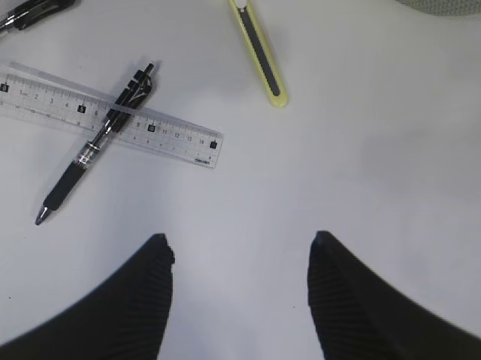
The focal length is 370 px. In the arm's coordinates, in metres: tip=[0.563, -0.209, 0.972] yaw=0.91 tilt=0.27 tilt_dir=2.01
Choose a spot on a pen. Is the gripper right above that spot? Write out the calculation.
Pen: at (137, 90)
Spot straight below the gripper: (205, 157)
Gap right in the picture ≈ -0.050 m
Gap up in the picture ≈ 0.053 m
Picture right, in the arm's axes = (cos(yaw), sin(yaw)) = (cos(0.91), sin(0.91)) = (0.614, 0.790)
Picture up, in the arm's axes = (-sin(yaw), cos(yaw)) = (-0.790, 0.614)
Move = gap right * picture right + gap up * picture up = -0.050 * (0.614, 0.790) + 0.053 * (-0.790, 0.614) = (-0.073, -0.007) m
Target = tip + move = (0.563, -0.209) + (-0.073, -0.007) = (0.490, -0.216) m
Distance to move = sqrt((-0.073)^2 + (-0.007)^2) = 0.073 m
Lined up (within 0.02 m)? 0.073 >= 0.02, so no
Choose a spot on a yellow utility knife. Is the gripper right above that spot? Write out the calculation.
Yellow utility knife: at (256, 43)
Spot straight below the gripper: (205, 157)
Gap right in the picture ≈ 0.041 m
Gap up in the picture ≈ 0.089 m
Picture right, in the arm's axes = (cos(yaw), sin(yaw)) = (cos(0.91), sin(0.91)) = (0.614, 0.790)
Picture up, in the arm's axes = (-sin(yaw), cos(yaw)) = (-0.790, 0.614)
Move = gap right * picture right + gap up * picture up = 0.041 * (0.614, 0.790) + 0.089 * (-0.790, 0.614) = (-0.045, 0.087) m
Target = tip + move = (0.563, -0.209) + (-0.045, 0.087) = (0.518, -0.122) m
Distance to move = sqrt((-0.045)^2 + 0.087^2) = 0.098 m
Lined up (within 0.02 m)? 0.098 >= 0.02, so no
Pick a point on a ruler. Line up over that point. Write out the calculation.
Ruler: at (49, 104)
Spot straight below the gripper: (205, 157)
Gap right in the picture ≈ -0.110 m
Gap up in the picture ≈ 0.042 m
Picture right, in the arm's axes = (cos(yaw), sin(yaw)) = (cos(0.91), sin(0.91)) = (0.614, 0.790)
Picture up, in the arm's axes = (-sin(yaw), cos(yaw)) = (-0.790, 0.614)
Move = gap right * picture right + gap up * picture up = -0.110 * (0.614, 0.790) + 0.042 * (-0.790, 0.614) = (-0.101, -0.061) m
Target = tip + move = (0.563, -0.209) + (-0.101, -0.061) = (0.462, -0.270) m
Distance to move = sqrt((-0.101)^2 + (-0.061)^2) = 0.118 m
Already lined up (within 0.02 m)? 0.118 >= 0.02, so no
